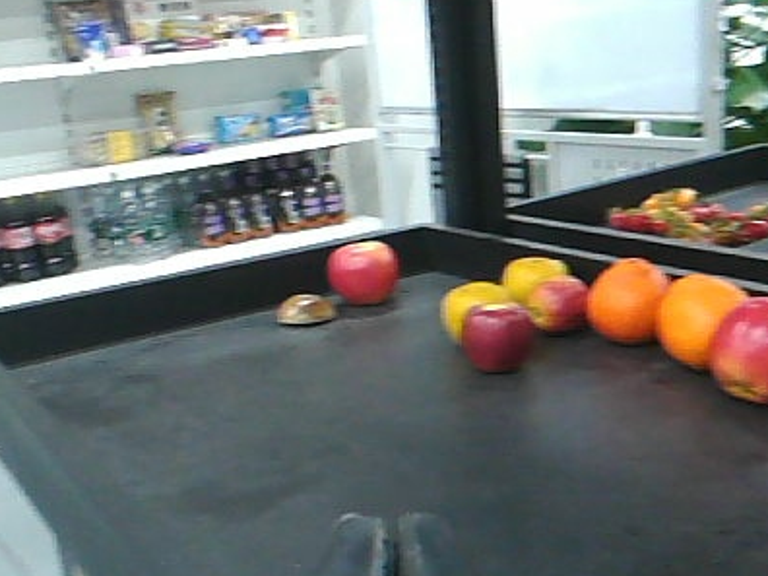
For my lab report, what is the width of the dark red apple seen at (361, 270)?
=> 0.10 meters
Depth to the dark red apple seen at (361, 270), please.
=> 1.28 meters
